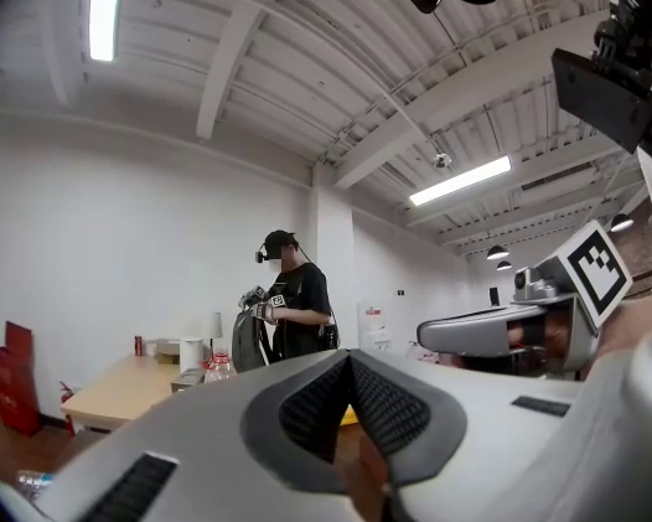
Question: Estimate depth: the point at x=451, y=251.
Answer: Approximately 14.9 ft.

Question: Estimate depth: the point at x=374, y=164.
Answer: Approximately 5.7 ft.

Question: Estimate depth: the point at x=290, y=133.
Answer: Approximately 5.5 ft.

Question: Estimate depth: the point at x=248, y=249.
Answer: Approximately 5.2 ft.

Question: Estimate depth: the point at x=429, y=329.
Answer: Approximately 0.5 ft.

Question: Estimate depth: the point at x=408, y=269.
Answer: Approximately 10.0 ft.

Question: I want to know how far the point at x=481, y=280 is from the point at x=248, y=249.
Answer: Around 19.5 ft, point to point.

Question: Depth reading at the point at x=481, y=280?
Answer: I'd say 14.5 ft.

